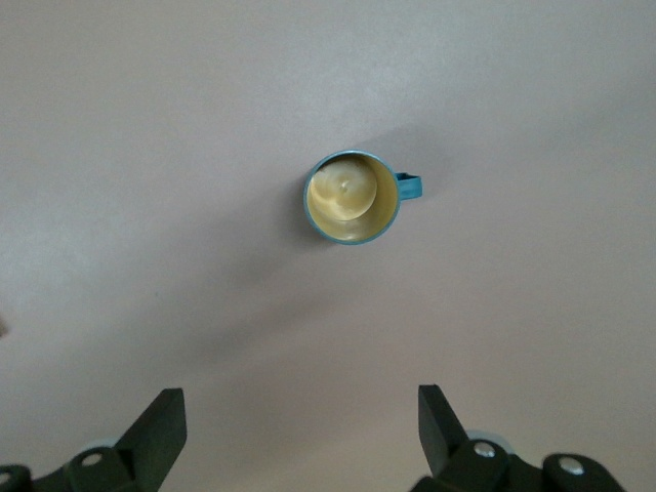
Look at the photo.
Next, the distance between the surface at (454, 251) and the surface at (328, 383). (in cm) 21.8
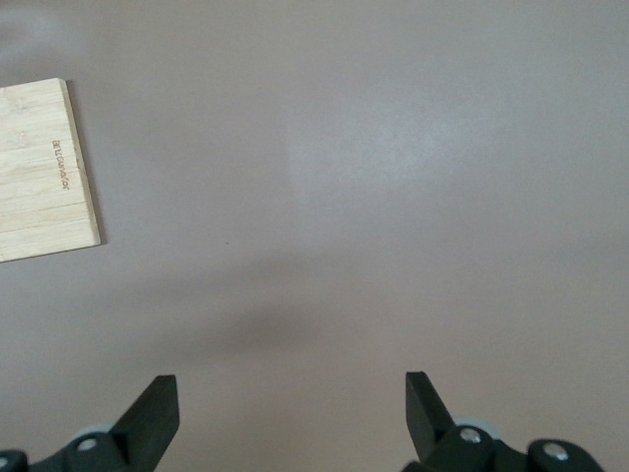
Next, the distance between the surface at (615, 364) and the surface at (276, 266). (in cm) 51.9
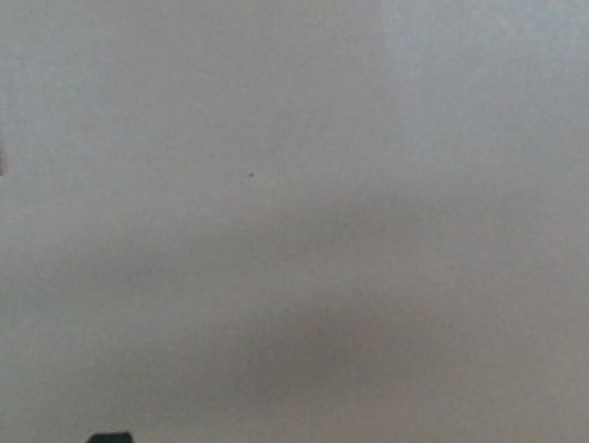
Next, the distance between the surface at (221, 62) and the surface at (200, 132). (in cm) 5.1
